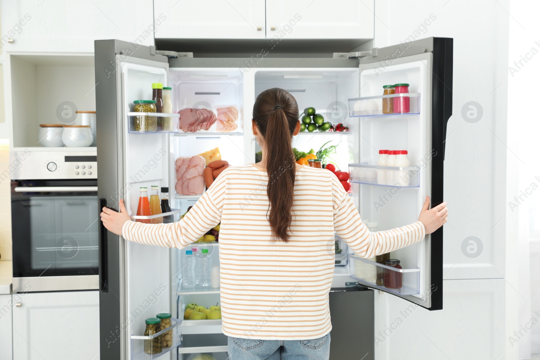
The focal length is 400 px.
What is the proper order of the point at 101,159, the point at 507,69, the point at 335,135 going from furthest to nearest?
1. the point at 335,135
2. the point at 507,69
3. the point at 101,159

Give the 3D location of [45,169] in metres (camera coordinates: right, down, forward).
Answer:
(-1.08, -0.05, 1.92)

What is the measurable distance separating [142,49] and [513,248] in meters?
1.91

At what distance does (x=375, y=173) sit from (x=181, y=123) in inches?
38.9

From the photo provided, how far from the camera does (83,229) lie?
2.00m

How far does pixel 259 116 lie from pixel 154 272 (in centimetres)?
102

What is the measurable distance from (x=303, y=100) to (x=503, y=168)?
108 centimetres

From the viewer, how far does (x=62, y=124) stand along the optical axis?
6.75ft

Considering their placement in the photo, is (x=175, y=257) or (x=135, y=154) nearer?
(x=135, y=154)

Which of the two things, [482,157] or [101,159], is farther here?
[482,157]

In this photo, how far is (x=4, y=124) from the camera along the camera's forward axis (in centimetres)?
194

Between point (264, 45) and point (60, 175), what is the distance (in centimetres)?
122

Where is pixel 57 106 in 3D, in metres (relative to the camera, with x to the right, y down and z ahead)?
(-1.21, -0.42, 2.27)

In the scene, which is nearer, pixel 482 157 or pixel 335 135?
pixel 482 157

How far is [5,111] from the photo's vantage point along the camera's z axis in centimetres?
194

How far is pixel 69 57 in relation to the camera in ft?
6.50

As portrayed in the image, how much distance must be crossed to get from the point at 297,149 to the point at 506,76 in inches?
42.7

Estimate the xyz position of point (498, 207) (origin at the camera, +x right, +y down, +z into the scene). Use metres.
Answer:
(1.09, 0.13, 1.90)

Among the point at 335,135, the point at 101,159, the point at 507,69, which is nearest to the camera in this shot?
the point at 101,159

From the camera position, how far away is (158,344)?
1.70 m

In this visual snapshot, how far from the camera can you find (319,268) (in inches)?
46.2

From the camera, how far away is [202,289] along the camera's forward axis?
1972 mm

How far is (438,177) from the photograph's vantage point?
1509 millimetres
